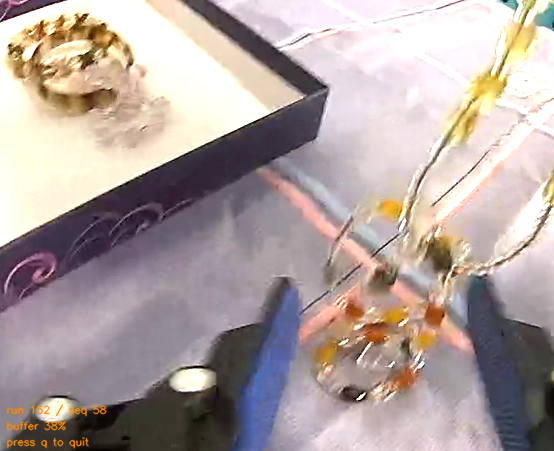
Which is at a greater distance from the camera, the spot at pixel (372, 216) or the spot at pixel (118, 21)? the spot at pixel (118, 21)
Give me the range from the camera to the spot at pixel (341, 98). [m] approx. 0.266 m
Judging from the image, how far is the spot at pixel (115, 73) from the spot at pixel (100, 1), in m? approx. 0.092 m
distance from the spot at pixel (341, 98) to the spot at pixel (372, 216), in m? approx. 0.089 m
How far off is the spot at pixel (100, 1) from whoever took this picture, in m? approx. 0.284 m
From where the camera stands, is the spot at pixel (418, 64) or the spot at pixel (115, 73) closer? the spot at pixel (115, 73)
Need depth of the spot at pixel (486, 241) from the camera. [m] approx. 0.206 m
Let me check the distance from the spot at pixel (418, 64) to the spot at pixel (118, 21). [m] approx. 0.209 m
